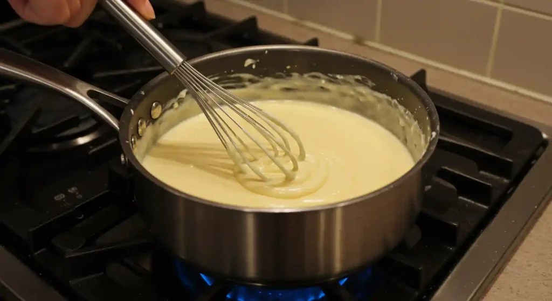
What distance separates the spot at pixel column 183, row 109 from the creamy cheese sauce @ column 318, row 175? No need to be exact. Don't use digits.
thirteen centimetres
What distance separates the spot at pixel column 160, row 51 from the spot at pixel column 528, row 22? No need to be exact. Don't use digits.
thirty centimetres
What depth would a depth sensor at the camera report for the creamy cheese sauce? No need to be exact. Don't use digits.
sixty-two centimetres
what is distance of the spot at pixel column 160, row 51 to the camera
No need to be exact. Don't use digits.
fifty-eight centimetres
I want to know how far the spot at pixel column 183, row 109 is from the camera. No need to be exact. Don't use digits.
seventy centimetres
